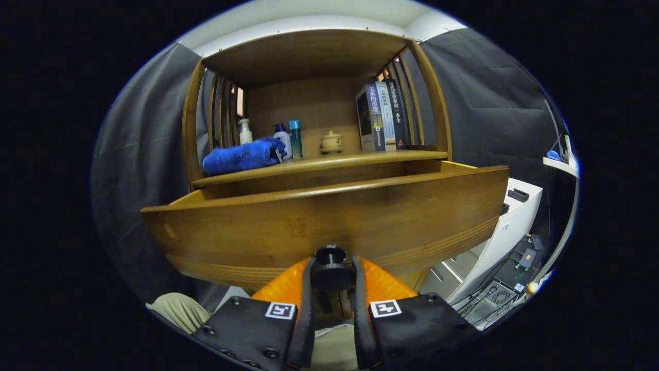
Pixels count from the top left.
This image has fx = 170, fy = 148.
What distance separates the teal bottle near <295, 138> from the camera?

51.9 cm

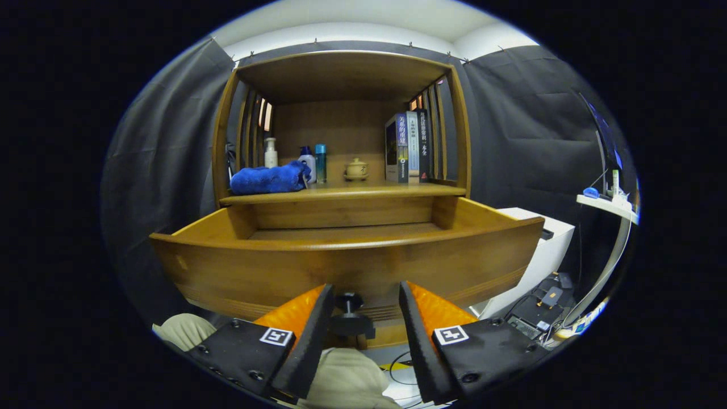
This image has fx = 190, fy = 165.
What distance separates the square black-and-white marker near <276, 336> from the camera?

5.9 cm

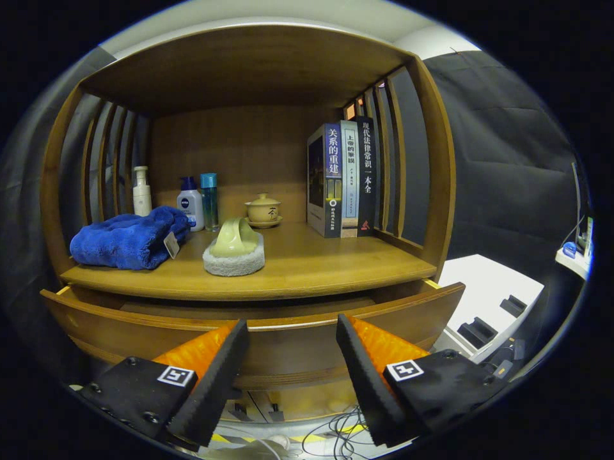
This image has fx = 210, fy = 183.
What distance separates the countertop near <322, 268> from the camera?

24.7 cm

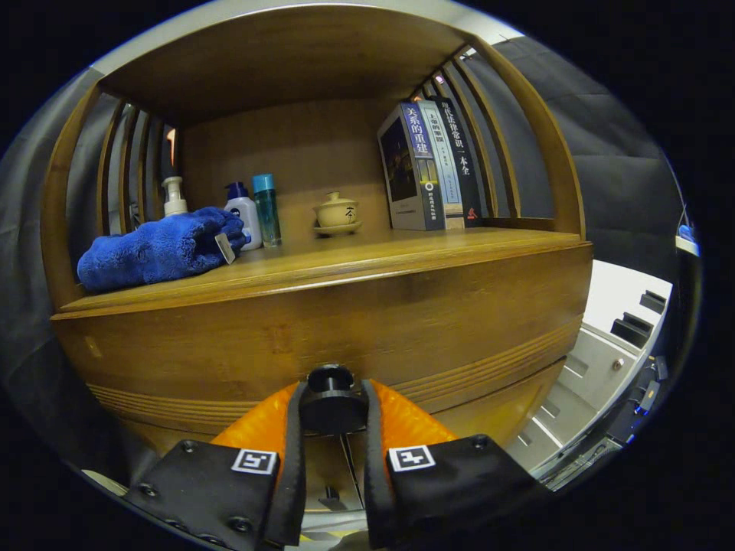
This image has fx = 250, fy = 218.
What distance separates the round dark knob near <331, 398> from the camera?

11.5 cm

